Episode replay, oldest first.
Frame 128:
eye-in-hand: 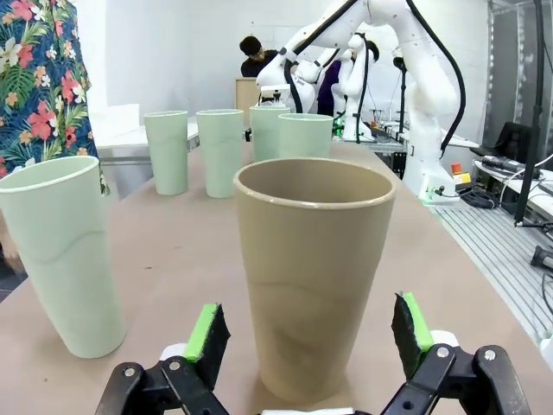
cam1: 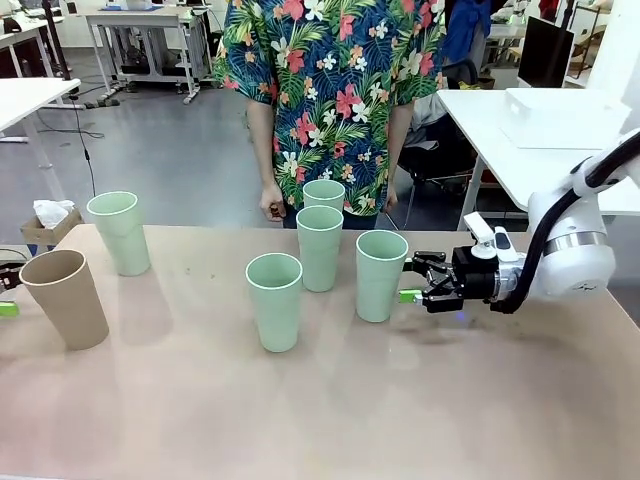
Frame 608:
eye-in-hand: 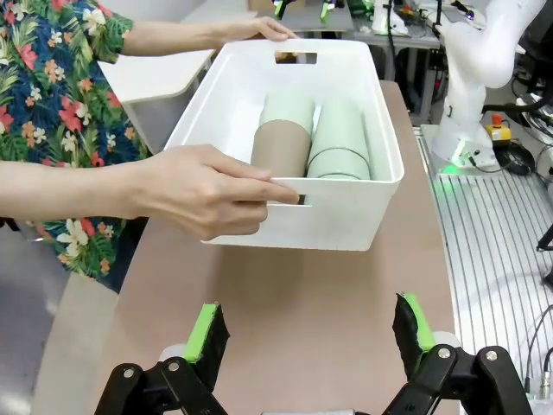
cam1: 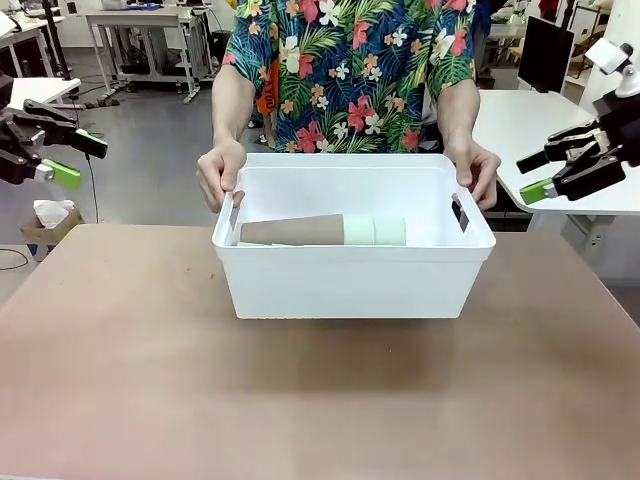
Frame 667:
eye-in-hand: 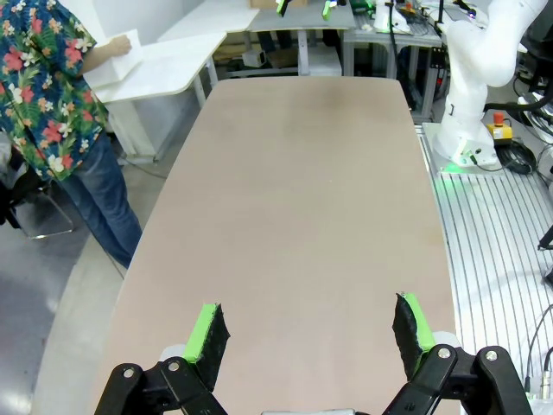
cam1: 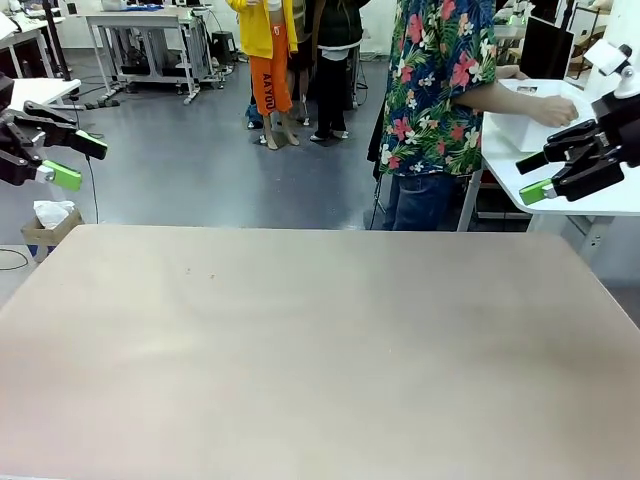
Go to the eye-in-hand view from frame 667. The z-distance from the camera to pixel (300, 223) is 59.5cm.
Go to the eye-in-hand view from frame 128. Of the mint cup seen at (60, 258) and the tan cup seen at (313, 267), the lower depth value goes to the tan cup.
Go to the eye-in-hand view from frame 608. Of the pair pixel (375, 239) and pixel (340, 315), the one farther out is pixel (375, 239).
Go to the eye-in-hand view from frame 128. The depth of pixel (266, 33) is 338.5cm.
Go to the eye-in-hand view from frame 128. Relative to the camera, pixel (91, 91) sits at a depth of 167.9cm.
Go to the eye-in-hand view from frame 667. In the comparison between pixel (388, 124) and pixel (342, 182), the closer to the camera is pixel (342, 182).
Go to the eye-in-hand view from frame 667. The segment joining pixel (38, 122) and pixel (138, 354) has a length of 77.2cm.
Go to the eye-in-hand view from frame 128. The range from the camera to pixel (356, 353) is 24.6cm.
